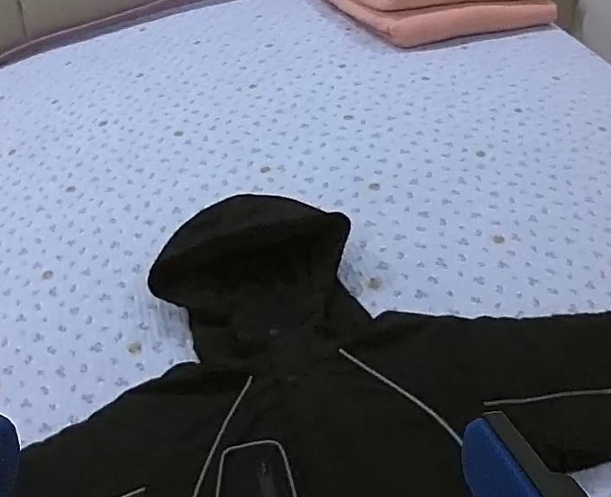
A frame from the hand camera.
Say the depth of the point at (x=99, y=325). I need it in centimetres. Return JSON.
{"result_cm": 67.0}
Report the depth value at the bed at (x=428, y=155). I need it in centimetres. Return JSON.
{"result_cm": 91.4}
Find the distance between the point at (x=150, y=245) and the camera. I need it in centimetres. Return JSON.
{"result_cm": 77.1}
Could you check which is nearer to the camera, the point at (x=342, y=355) or the point at (x=593, y=143)? Return JSON.
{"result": "point at (x=342, y=355)"}
What's the distance from my viewpoint to the point at (x=152, y=48)? I need it in centimetres. Return JSON.
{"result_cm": 124.6}
the depth at the point at (x=350, y=395)? I need it in centimetres. Return JSON.
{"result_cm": 58.2}
How far is the point at (x=2, y=132) from me, looking through this camera? I need it in centimetres. Return JSON.
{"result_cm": 102.2}
If I drew a straight line from the bed at (x=428, y=155) to the point at (x=342, y=355), how long would it be? I need it in centimetres. Return JSON.
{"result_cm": 44.8}
